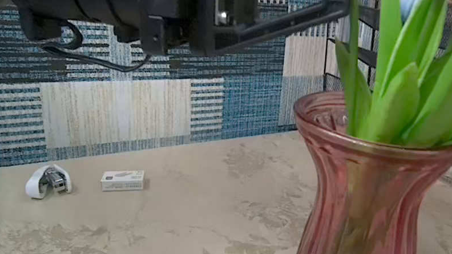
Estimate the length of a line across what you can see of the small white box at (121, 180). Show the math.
Physical size ≈ 5.8 cm
Edge pixels: (101, 181), (143, 180)
Apparent size = √((143 - 101)² + (181 - 180)²) = 42 px
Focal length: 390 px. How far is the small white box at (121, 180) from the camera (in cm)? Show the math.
Distance from the camera = focal length × physical size / apparent size = 390 × 5.8 / 42 = 53.9 cm
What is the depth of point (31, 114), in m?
0.655
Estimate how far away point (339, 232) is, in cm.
21.6
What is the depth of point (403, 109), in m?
0.167
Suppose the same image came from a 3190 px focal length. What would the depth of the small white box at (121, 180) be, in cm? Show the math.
Distance from the camera = focal length × physical size / apparent size = 3190 × 5.8 / 42 = 440.5 cm
